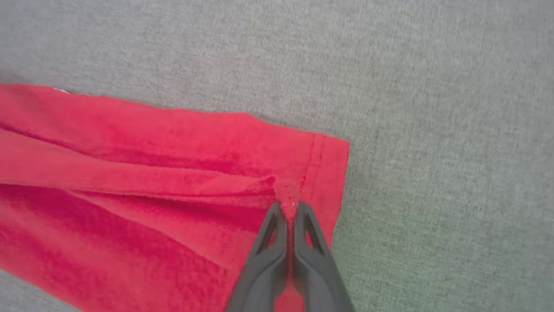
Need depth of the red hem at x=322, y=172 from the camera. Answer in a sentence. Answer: In this image, the depth of the red hem at x=322, y=172 is roughly 13.9 centimetres.
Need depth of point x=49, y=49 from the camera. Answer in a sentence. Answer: In this image, the depth of point x=49, y=49 is roughly 20.3 centimetres.
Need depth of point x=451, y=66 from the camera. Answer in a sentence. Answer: In this image, the depth of point x=451, y=66 is roughly 16.0 centimetres.
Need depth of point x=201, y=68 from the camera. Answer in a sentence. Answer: In this image, the depth of point x=201, y=68 is roughly 17.8 centimetres.
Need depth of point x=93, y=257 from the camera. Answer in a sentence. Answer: In this image, the depth of point x=93, y=257 is roughly 15.3 centimetres.
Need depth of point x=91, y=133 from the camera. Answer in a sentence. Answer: In this image, the depth of point x=91, y=133 is roughly 16.6 centimetres.
